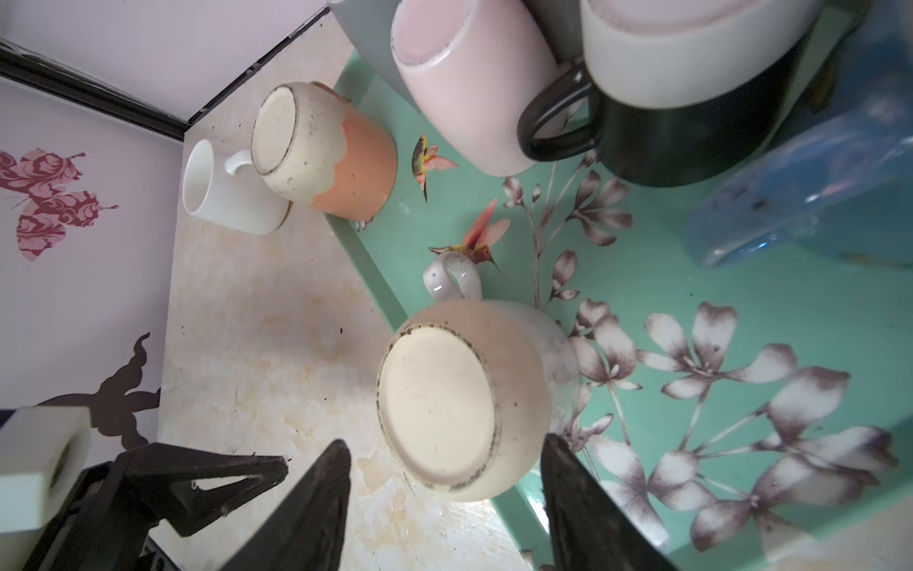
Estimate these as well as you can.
Question: Would shifting the gripper slightly rightward, as seen by the camera, bring it nearer to the white mug at (226, 197)? Answer in JSON.
Answer: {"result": "no"}

Question: Suppose a depth sensor read the orange-and-cream mug at (321, 153) as exactly as far away as the cream mug at (480, 371), and the reading for the cream mug at (480, 371) was accurate. Was the reading for the orange-and-cream mug at (321, 153) too high or too low? Answer in JSON.
Answer: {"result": "too low"}

Question: In a depth map from this camera where larger values mean farther, would the cream mug at (480, 371) have a smaller value than the orange-and-cream mug at (321, 153)? Answer in JSON.
Answer: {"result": "yes"}

Question: As the wrist camera sees it, which direction, right or left, brings the gripper toward contact with the white mug at (226, 197)? Answer in JSON.
Answer: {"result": "left"}

Question: Laying a cloth over one half of the frame, left or right, which half leaves the part of the green tray at (813, 304) uncovered? Answer in JSON.
Answer: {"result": "left"}

Question: If this photo were flipped vertically, top to bottom, would the orange-and-cream mug at (321, 153) be on the left or right side of the cream mug at (480, 371)? Answer in JSON.
Answer: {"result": "left"}

